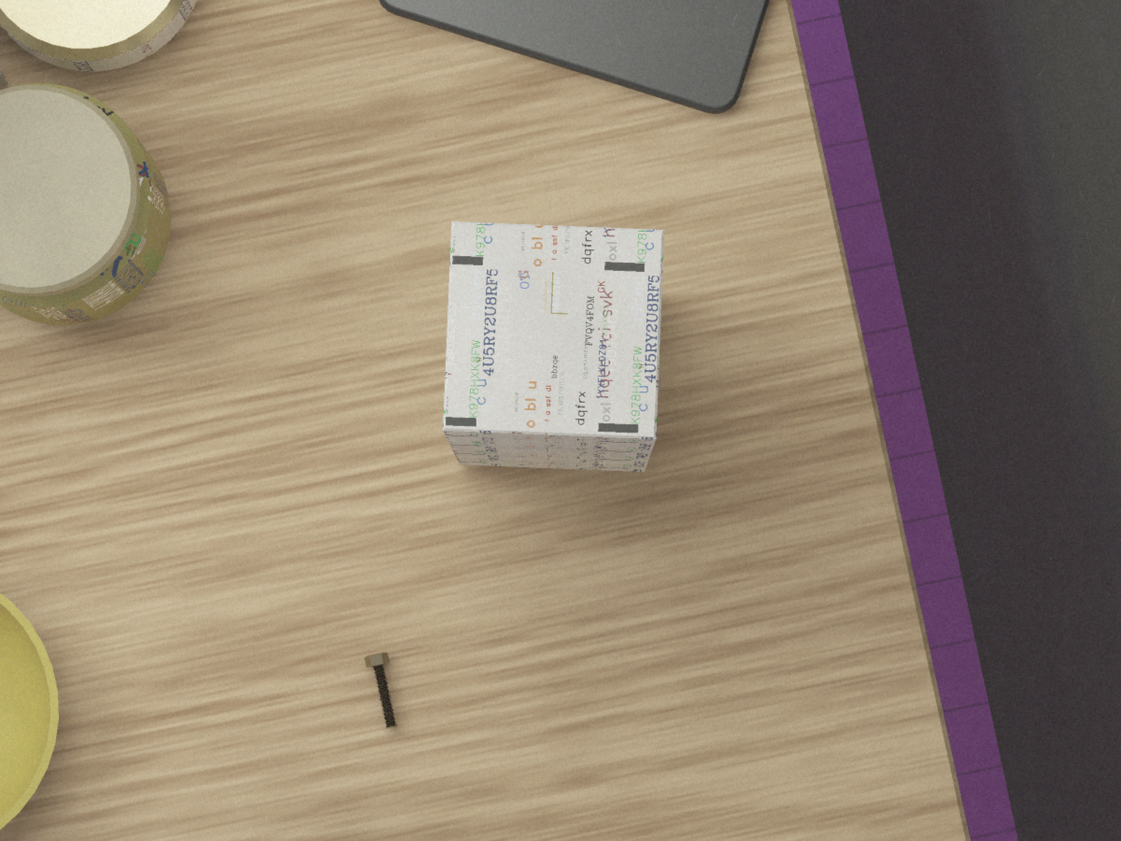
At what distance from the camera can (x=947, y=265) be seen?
6.296 feet

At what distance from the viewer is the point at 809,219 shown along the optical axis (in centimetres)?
153.8

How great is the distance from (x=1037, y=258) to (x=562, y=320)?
1.101ft

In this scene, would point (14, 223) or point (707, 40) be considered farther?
point (707, 40)

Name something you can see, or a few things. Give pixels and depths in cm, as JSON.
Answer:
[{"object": "box", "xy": [553, 346], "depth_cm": 132.9}]

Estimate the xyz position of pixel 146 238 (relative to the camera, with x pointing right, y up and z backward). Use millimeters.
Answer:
(-150, 66, -1469)

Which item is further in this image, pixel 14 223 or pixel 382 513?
pixel 382 513

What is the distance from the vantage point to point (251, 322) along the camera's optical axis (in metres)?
1.536

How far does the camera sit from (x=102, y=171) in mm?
1440

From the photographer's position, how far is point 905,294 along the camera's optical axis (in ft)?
7.018

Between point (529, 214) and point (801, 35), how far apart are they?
66.1 centimetres

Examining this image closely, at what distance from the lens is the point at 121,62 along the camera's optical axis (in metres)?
1.527

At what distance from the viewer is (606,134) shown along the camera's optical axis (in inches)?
60.65

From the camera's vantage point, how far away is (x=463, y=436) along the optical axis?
1357 mm

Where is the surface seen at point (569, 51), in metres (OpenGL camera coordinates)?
(0.003, 0.139, -1.534)

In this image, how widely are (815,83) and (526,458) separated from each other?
740 millimetres

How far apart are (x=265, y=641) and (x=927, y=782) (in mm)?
254
